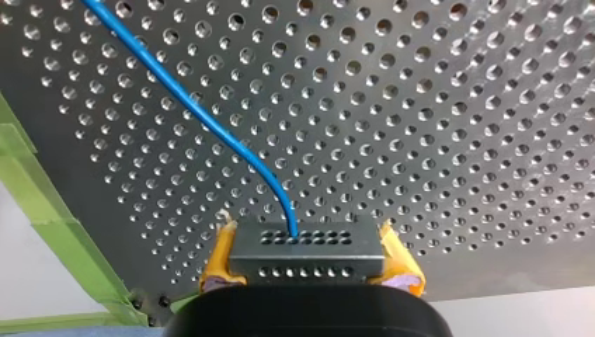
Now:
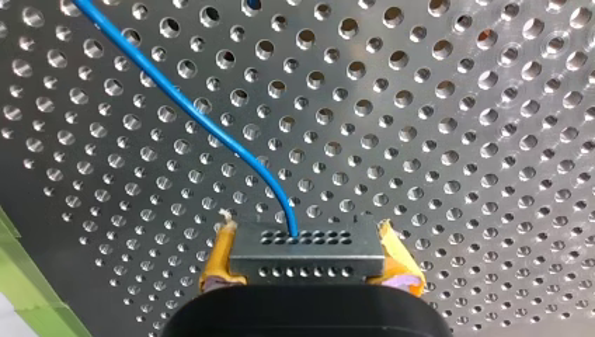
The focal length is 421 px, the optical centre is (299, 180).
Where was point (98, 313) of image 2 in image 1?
[107, 229]
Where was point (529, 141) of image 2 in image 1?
[495, 71]
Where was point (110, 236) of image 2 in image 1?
[118, 154]
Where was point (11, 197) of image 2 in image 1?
[29, 114]
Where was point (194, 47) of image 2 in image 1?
out of view
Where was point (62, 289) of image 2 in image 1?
[74, 206]
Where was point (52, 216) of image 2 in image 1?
[66, 134]
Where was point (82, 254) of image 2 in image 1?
[92, 171]
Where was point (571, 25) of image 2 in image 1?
out of view
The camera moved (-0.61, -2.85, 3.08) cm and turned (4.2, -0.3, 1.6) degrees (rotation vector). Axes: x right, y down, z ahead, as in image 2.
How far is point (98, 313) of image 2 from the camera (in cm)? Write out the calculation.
Match in image 1: (107, 229)
Lens distortion: small
With the camera's turn undone = (107, 229) rotated by (-4.2, 0.3, -1.6) degrees = (109, 266)
Shift in y = 266 - 313 = -47 px
Pixels from centre = 266 - 180 = 86 px
Depth = (focal length × move down - pixels from centre × move ahead) / shift = (421 × (-2.85) - 86 × 3.08) / (-47) = (-1199.85 - 264.88) / (-47) = -1464.73 / (-47) = 31.2 cm
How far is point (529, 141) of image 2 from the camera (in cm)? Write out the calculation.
Match in image 1: (495, 71)
Lens distortion: small
With the camera's turn undone = (495, 71) rotated by (-4.2, 0.3, -1.6) degrees = (492, 98)
Shift in y = 98 - 141 = -43 px
Pixels from centre = 98 - 180 = -82 px
Depth = (focal length × move down - pixels from centre × move ahead) / shift = (421 × (-2.85) - (-82) × 3.08) / (-43) = (-1199.85 - (-252.56)) / (-43) = -947.29 / (-43) = 22.0 cm
